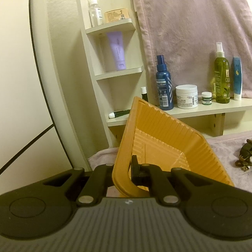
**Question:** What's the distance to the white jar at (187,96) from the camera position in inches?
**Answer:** 14.1

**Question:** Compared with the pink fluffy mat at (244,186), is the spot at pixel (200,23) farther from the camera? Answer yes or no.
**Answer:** Yes

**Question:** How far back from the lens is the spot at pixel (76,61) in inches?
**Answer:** 17.1

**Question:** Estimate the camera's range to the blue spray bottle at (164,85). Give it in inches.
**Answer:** 14.4

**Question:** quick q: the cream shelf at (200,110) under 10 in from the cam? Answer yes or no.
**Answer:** No

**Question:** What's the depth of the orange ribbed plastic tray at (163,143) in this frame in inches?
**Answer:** 14.0

